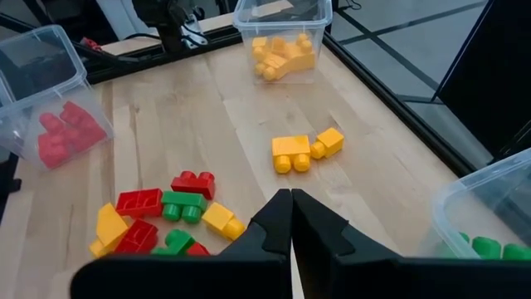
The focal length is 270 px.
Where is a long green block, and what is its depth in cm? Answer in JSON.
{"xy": [185, 204], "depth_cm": 40.1}
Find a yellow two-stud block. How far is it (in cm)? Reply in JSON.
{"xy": [111, 225], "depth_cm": 38.8}
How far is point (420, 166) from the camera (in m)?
0.45
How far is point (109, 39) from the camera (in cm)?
250.3
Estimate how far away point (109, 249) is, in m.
0.38
